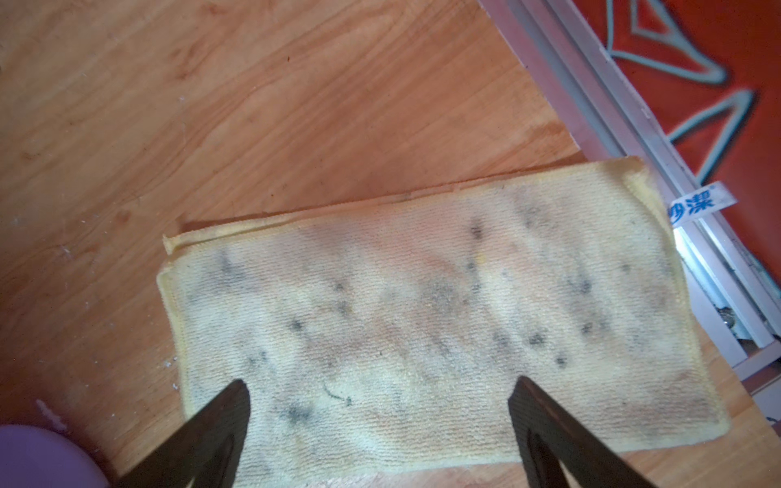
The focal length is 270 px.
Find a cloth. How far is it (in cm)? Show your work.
Location: (380, 312)
Edges: (180, 373), (687, 296)
Span in the image = sqrt((687 - 180)**2 + (373 - 296)**2) = 513 px
True span ~ 30.4 cm
Distance = focal length * true span / span in the image = 270 * 30.4 / 513 = 16.0 cm
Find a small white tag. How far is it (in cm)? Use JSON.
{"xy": [679, 214], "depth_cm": 15.1}
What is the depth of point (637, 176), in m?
0.148
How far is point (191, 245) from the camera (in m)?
0.178
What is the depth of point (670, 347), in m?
0.152
